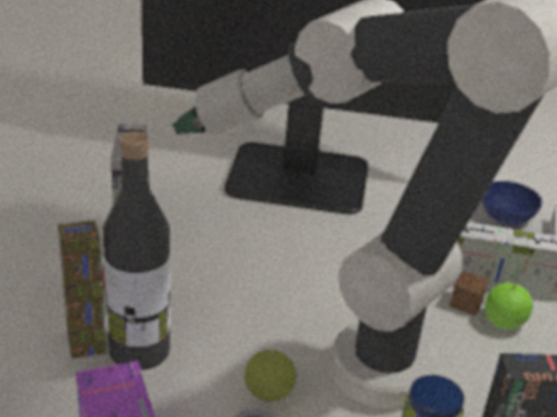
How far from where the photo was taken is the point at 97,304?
1.090m

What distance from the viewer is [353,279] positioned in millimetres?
1035

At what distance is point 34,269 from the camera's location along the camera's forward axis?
126.6cm

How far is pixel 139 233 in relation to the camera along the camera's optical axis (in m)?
1.012

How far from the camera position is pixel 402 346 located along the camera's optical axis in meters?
1.074

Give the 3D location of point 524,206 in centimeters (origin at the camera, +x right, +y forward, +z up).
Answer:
(38.4, 146.4, 0.2)

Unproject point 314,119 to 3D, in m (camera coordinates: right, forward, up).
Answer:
(0.056, 1.451, 0.138)

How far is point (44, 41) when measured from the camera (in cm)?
187.4

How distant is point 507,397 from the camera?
0.929 meters

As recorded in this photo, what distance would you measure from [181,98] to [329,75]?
67.4 centimetres

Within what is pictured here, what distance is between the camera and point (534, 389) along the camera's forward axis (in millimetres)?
923

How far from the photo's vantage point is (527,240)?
126.1cm

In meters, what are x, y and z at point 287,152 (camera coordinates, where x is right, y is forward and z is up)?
(0.014, 1.491, 0.088)
